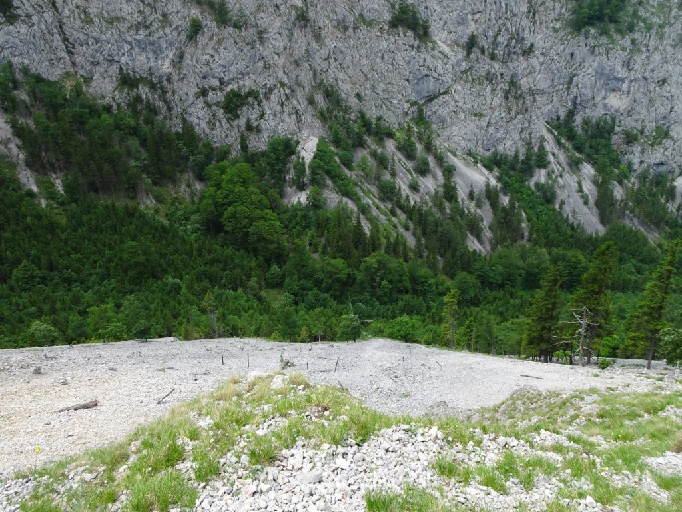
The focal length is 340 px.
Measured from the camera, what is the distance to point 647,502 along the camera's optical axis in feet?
19.2

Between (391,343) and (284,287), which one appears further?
(284,287)

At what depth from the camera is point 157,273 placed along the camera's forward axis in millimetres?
45812

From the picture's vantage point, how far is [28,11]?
7000cm

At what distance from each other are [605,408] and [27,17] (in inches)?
4254

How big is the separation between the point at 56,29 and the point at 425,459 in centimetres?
10453

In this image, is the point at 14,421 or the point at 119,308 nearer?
the point at 14,421

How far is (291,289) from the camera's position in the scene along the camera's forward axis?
52.9 m

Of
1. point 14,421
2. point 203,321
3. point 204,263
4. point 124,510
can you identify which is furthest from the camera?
point 204,263

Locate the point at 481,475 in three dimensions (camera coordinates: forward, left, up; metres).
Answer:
(6.55, -2.71, -4.22)

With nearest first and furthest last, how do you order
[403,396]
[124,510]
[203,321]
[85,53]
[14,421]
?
[124,510]
[14,421]
[403,396]
[203,321]
[85,53]

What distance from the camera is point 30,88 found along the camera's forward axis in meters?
65.8

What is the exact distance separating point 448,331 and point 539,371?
22.6 m

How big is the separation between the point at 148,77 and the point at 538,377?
95.9 m

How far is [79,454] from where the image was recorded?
9164mm

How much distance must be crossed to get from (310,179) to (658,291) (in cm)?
6397

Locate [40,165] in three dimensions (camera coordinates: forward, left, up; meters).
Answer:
(59.00, 52.24, 15.79)

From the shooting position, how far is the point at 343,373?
76.2ft

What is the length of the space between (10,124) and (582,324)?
8902 cm

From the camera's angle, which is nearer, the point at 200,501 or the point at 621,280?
the point at 200,501

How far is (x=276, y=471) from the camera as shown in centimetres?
670

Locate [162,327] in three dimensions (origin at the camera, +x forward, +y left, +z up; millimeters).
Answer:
(35562, 18655, -7497)

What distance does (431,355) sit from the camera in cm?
3212
